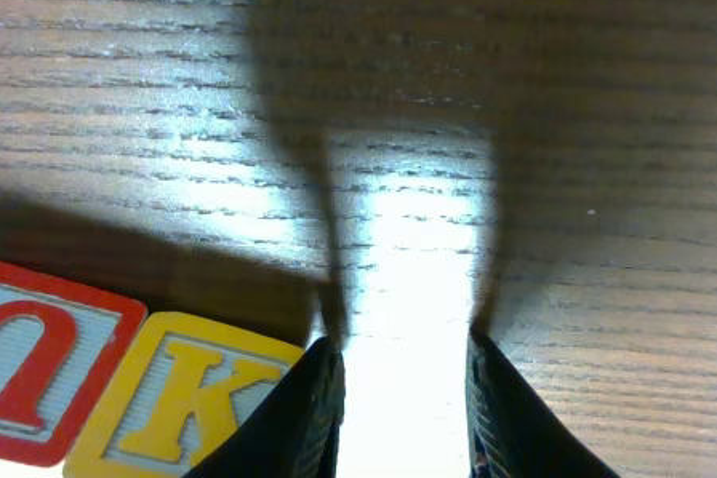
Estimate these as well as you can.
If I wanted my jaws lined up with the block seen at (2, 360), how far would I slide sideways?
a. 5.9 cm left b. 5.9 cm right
a
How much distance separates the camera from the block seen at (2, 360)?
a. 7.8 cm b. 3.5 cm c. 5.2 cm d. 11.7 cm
a
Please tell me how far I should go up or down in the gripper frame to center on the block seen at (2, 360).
1.5 cm up
